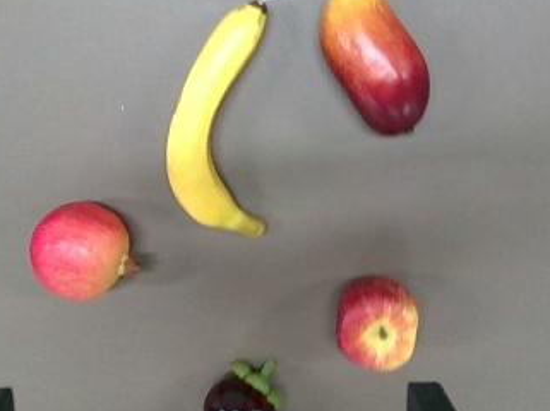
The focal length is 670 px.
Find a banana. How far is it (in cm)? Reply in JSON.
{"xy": [196, 184], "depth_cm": 52.6}
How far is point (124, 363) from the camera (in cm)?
59.7
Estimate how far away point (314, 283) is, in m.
0.573
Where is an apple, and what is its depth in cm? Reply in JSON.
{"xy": [379, 312], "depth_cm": 51.1}
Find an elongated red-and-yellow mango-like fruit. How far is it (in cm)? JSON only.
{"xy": [372, 52], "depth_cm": 48.2}
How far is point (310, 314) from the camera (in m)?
0.578
